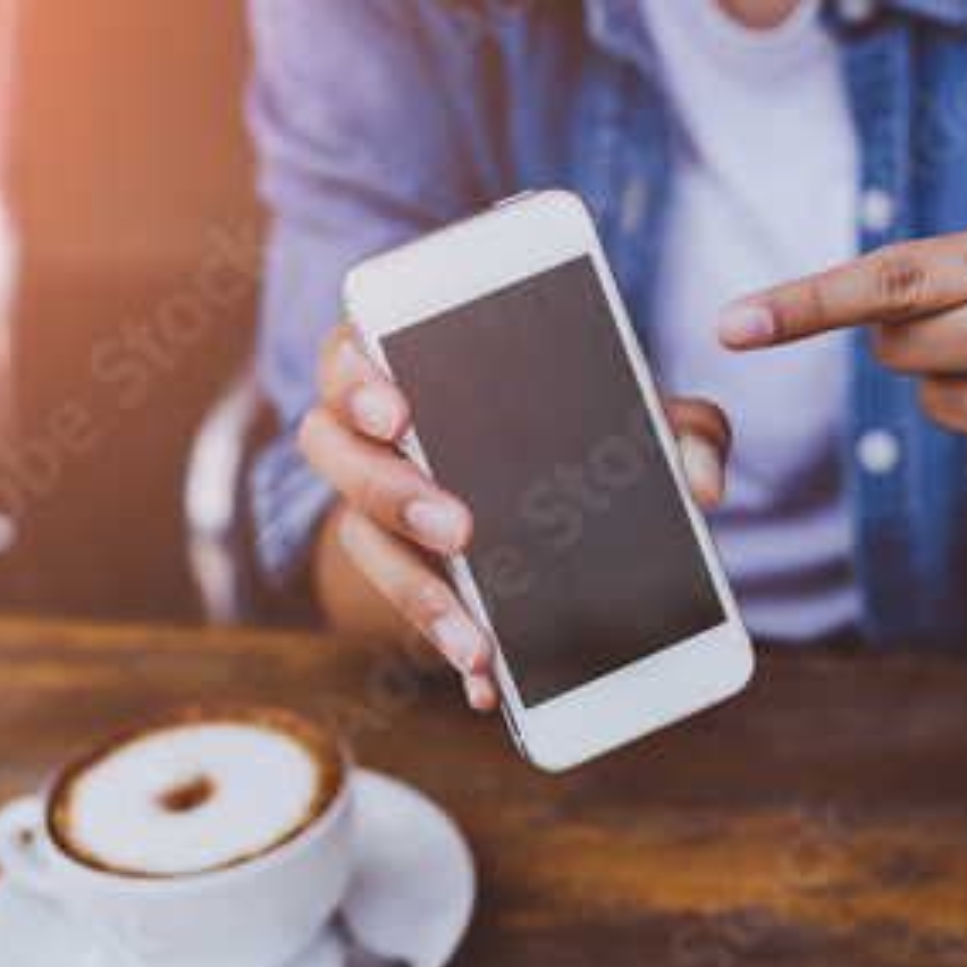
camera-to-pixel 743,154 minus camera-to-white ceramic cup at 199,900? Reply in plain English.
That's about 12.5 inches.

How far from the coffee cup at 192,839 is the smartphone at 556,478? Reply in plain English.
I'd say 5.2 inches.

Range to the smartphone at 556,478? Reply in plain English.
Estimated at 22.6 inches.

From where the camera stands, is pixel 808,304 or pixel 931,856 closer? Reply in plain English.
I'd say pixel 808,304.

